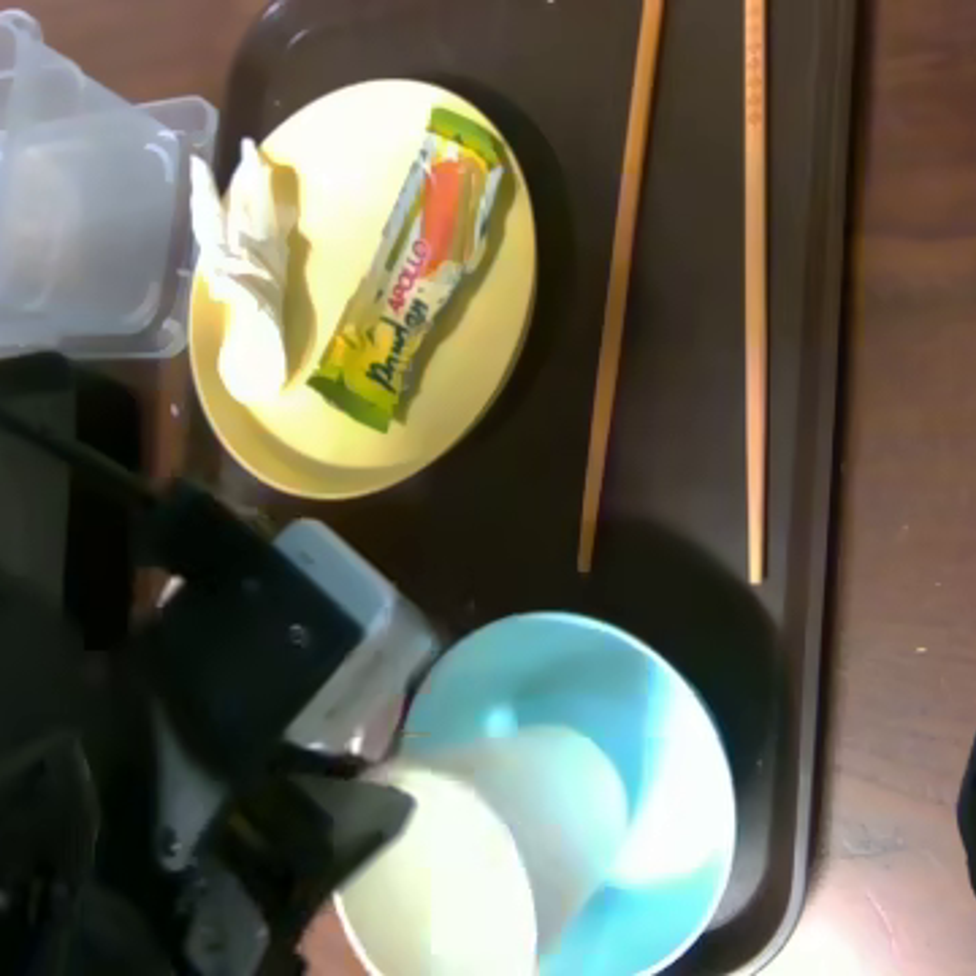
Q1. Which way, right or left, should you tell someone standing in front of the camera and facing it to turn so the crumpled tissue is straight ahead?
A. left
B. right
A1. B. right

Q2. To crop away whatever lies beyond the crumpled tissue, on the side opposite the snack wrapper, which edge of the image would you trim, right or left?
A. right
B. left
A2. B. left

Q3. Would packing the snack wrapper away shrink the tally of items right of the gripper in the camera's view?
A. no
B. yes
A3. A. no

